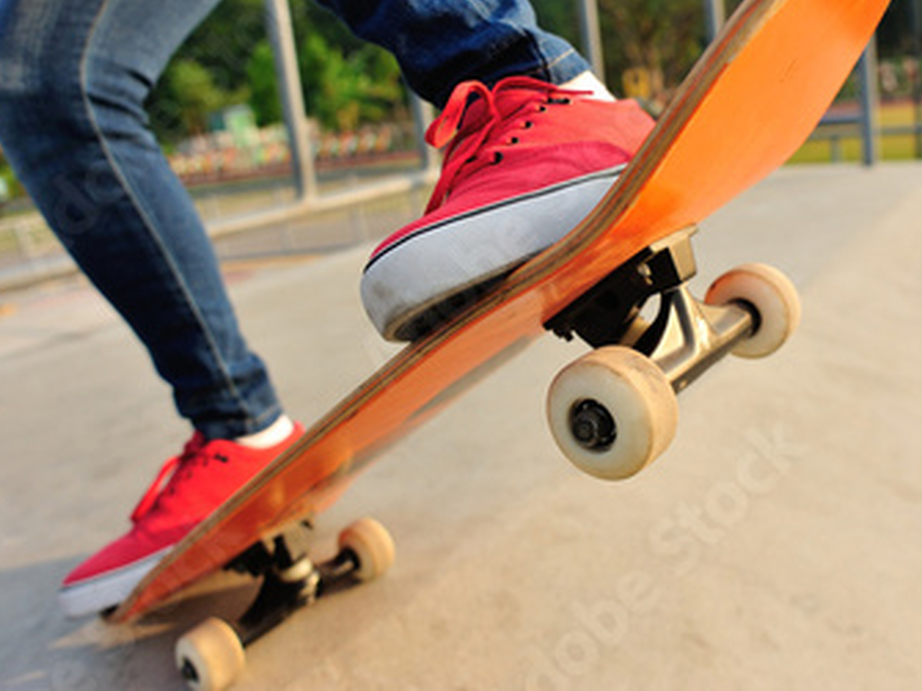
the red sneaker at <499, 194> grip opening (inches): 4.2
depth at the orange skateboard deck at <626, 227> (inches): 22.0
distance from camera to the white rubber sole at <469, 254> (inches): 22.8
